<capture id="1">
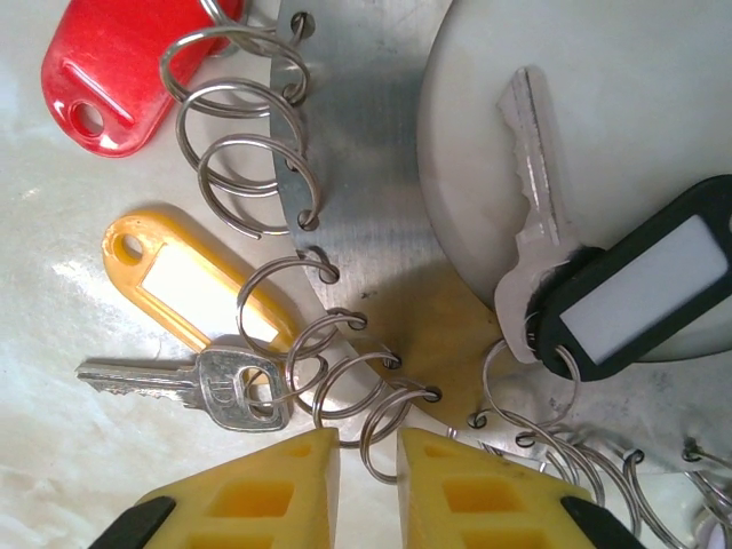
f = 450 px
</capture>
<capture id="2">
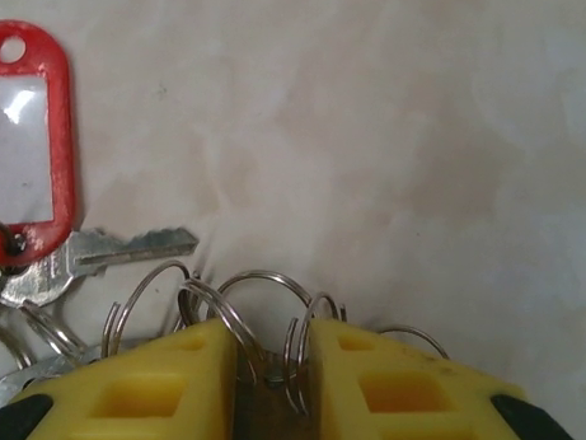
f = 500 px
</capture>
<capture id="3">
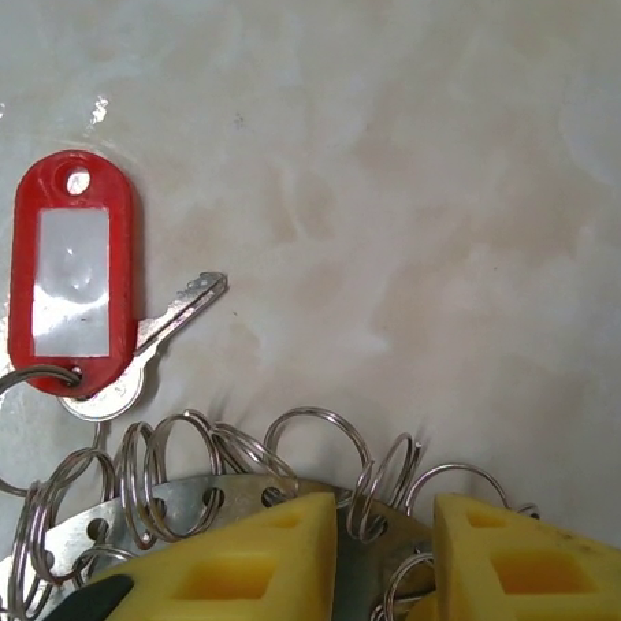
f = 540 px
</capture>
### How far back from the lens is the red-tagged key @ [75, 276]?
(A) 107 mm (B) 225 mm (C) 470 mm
A

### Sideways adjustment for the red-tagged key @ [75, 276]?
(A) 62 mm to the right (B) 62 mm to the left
B

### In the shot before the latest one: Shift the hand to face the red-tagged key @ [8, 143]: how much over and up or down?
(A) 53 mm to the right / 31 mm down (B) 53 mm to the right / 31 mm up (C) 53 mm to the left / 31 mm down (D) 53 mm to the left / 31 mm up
D

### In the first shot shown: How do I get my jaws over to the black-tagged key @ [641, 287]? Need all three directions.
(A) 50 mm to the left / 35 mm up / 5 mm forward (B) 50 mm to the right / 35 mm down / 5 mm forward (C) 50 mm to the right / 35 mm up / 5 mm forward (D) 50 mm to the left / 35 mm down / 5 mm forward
C

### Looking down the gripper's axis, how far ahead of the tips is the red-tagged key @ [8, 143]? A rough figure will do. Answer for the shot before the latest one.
22 mm

